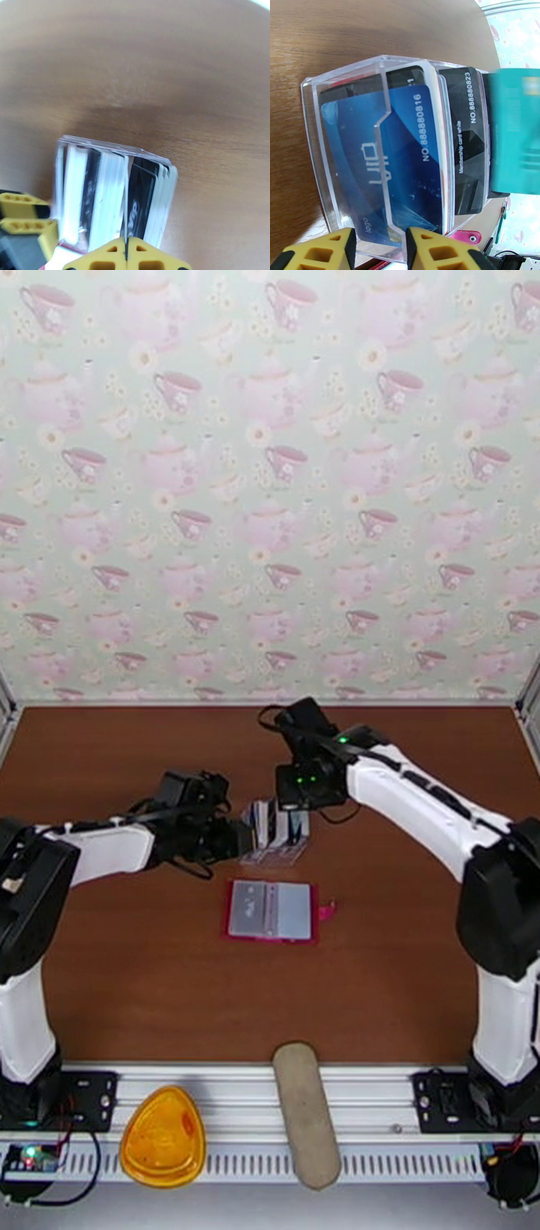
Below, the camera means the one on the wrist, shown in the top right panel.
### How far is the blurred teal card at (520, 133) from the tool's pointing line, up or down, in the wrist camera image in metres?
0.047 m up

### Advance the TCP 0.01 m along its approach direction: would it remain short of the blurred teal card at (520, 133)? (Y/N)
Y

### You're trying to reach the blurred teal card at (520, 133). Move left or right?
right

